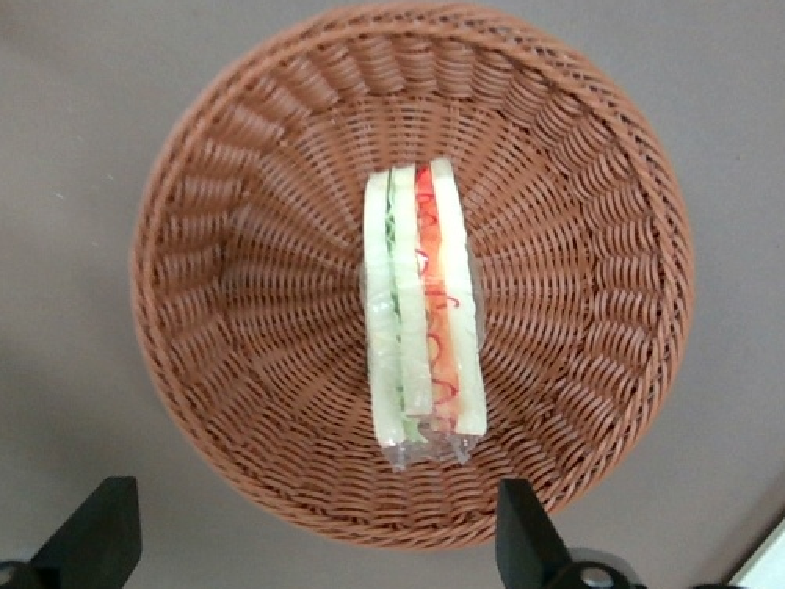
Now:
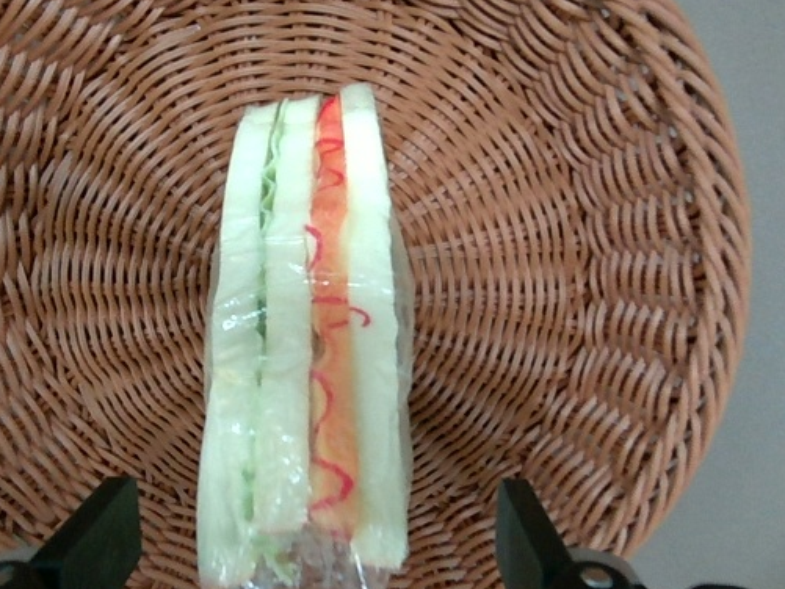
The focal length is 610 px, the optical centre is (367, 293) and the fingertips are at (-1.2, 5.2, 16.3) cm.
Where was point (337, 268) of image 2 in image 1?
[438, 274]
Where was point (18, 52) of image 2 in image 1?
[227, 146]
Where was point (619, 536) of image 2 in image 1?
[617, 444]
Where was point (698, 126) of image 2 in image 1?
[655, 181]
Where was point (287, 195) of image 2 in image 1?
[403, 231]
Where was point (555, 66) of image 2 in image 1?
[566, 140]
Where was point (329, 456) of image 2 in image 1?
[442, 377]
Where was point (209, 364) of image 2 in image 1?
[369, 331]
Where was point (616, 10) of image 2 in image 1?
[600, 115]
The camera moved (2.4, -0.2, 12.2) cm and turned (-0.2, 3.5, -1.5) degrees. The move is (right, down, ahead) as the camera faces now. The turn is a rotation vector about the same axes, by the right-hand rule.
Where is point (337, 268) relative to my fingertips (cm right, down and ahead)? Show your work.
Same point in image 1: (438, 274)
Lens distortion: small
With the camera's turn undone = (438, 274) rotated by (0.2, -3.5, 1.5) degrees = (401, 273)
Parallax in x = 401 - 337 = 64 px
Pixels from centre = 401 - 367 = 34 px
Depth = (focal length · move right - pixels from centre · move ahead) / parallax = (610 · 2.4 - 34 · 12.2) / 64 = (1464 - 414.8) / 64 = 1049.2 / 64 = 16.4 cm
Right of the camera = (x - centre x) · depth / focal length = (337 - 367) · 16.4 / 610 = -0.8 cm
Down from the camera = (y - centre y) · depth / focal length = (268 - 293) · 16.4 / 610 = -0.7 cm
Offset = (right, down, depth) - fingertips = (-0.8, -0.7, 16.4) - (-1.2, 5.2, 16.3) = (0.4, -5.9, 0.1) cm
Would closing now pinch that exact spot? no
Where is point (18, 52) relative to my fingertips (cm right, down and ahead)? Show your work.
Same point in image 1: (227, 146)
Lens distortion: small
With the camera's turn undone = (227, 146) rotated by (0.2, -3.5, 1.5) degrees = (191, 137)
Parallax in x = 191 - 18 = 173 px
Pixels from centre = 191 - 367 = -176 px
Depth = (focal length · move right - pixels from centre · move ahead) / parallax = (610 · 2.4 - (-176) · 12.2) / 173 = (1464 - (-2147.2)) / 173 = 3611.2 / 173 = 20.9 cm
Right of the camera = (x - centre x) · depth / focal length = (18 - 367) · 20.9 / 610 = -12.0 cm
Down from the camera = (y - centre y) · depth / focal length = (52 - 293) · 20.9 / 610 = -8.3 cm
Offset = (right, down, depth) - fingertips = (-12.0, -8.3, 20.9) - (-1.2, 5.2, 16.3) = (-10.8, -13.5, 4.6) cm
Would closing now pinch that exact spot? no
